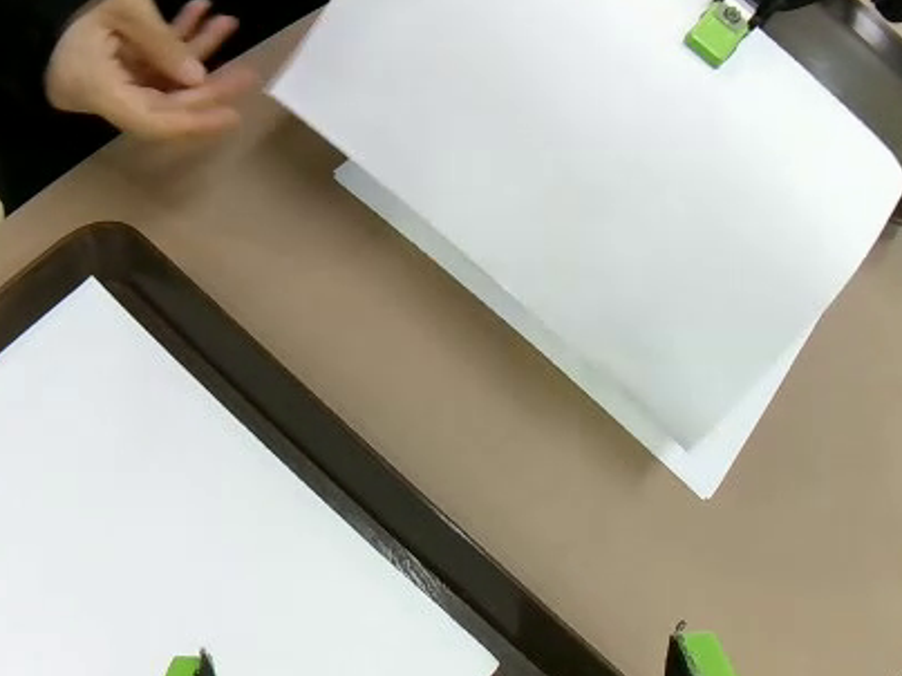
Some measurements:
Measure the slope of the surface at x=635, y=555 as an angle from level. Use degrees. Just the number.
0
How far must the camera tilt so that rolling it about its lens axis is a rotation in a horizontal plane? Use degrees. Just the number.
30
